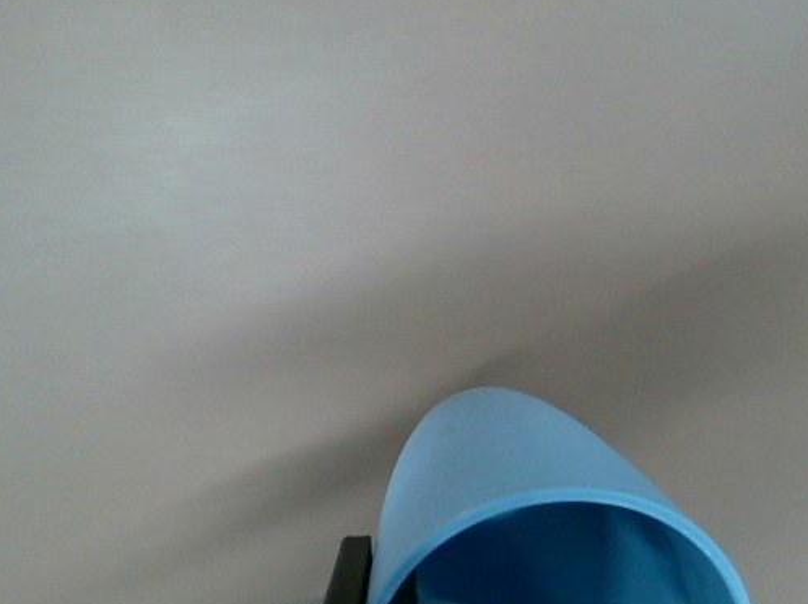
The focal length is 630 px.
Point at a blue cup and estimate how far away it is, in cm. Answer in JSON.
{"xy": [641, 593], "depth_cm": 17.5}
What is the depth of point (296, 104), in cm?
27.5
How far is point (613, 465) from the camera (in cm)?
15.3
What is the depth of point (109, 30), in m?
0.259
